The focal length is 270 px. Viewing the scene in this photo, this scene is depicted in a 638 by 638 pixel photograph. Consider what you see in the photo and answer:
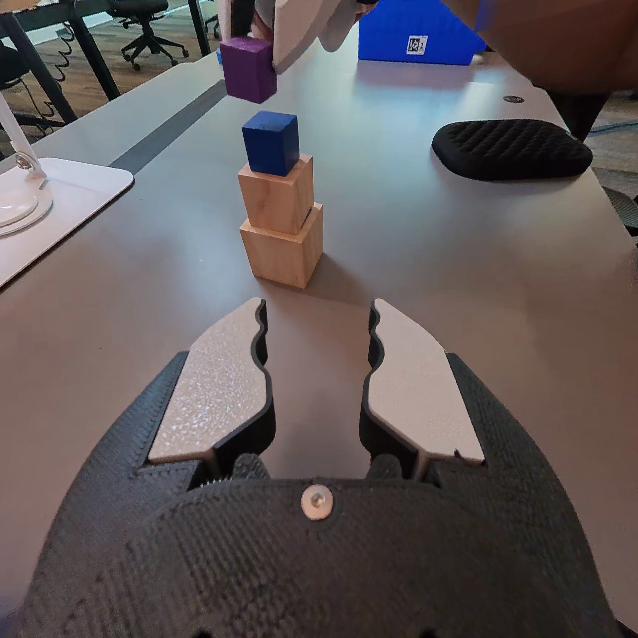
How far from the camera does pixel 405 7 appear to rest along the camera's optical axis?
56.7 cm

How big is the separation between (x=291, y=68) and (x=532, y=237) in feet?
2.05

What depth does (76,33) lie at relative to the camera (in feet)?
5.11

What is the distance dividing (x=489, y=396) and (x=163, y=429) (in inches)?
3.46

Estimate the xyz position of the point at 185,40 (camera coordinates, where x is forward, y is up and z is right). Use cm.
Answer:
(339.1, 352.6, -169.0)

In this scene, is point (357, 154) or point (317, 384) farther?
point (357, 154)

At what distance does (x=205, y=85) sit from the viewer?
0.53 m

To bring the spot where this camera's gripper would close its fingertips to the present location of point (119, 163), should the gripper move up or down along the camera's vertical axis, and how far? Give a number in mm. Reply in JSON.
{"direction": "up", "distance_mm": 198}

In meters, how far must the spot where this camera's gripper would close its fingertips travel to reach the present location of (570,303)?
0.23

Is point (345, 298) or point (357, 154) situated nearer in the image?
point (345, 298)

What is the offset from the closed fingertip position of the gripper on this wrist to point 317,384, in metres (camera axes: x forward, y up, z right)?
(0.042, -0.055, 0.000)

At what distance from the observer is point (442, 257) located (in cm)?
25.6

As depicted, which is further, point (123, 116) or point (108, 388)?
point (123, 116)

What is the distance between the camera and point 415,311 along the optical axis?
0.22 metres

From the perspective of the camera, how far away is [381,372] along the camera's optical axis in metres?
0.08

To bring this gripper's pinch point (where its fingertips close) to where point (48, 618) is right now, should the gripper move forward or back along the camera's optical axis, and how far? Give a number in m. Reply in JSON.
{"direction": "back", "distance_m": 0.105}

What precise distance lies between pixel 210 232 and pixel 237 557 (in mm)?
286

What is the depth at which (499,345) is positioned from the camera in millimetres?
203

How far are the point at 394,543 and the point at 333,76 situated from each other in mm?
739

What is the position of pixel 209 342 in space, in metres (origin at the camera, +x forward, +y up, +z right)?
(0.096, -0.008, -0.039)

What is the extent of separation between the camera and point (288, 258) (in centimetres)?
21.1

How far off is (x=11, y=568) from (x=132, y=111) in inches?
23.47

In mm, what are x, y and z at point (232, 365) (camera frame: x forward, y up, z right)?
(86, -15, -28)

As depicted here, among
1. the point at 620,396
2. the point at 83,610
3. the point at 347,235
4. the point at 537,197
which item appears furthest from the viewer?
the point at 537,197

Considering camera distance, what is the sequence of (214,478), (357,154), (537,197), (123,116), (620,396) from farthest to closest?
(123,116) → (357,154) → (537,197) → (620,396) → (214,478)

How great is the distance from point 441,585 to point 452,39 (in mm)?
904

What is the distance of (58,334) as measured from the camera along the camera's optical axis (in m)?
0.21
